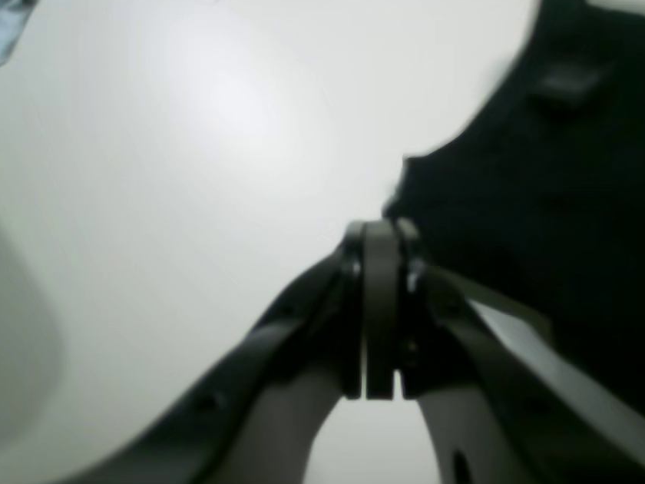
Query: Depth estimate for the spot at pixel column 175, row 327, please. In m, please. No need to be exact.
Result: 0.31 m
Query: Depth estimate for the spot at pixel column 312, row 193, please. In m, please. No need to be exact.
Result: 0.31 m
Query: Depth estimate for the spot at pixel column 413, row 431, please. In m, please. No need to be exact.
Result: 0.21 m
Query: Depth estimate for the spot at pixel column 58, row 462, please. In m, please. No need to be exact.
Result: 0.31 m
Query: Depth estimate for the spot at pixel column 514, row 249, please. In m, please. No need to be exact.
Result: 0.24 m
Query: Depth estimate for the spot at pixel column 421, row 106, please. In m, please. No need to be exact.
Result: 0.29 m
